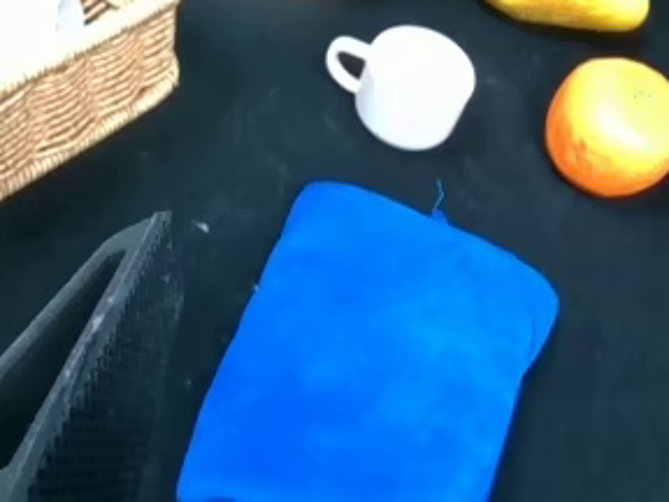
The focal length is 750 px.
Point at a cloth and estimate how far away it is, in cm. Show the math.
Pixel: (375, 391)
Edge pixels: (236, 334), (505, 437)
Apparent size = sqrt((505 - 236)^2 + (437 - 334)^2) = 288 px
True size: about 11.4 cm
Depth = focal length * true size / apparent size = 750 * 11.4 / 288 = 29.7 cm
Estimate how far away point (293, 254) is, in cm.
31.8
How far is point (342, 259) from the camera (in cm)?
31.7
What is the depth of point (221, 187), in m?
0.353
